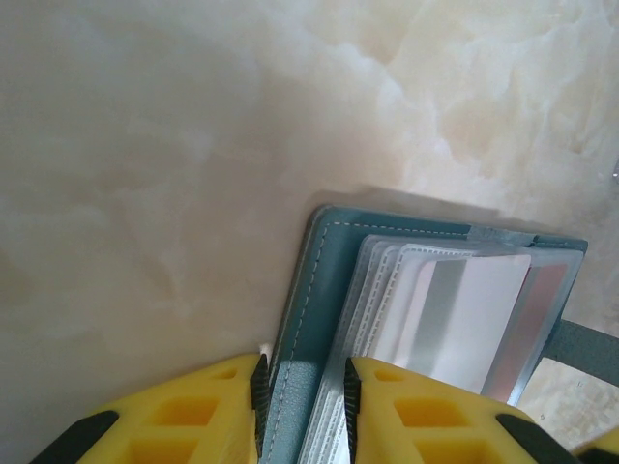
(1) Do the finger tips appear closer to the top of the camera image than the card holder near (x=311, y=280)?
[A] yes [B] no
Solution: B
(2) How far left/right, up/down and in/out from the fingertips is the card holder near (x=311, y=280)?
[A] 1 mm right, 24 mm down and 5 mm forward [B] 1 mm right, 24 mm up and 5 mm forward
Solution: B
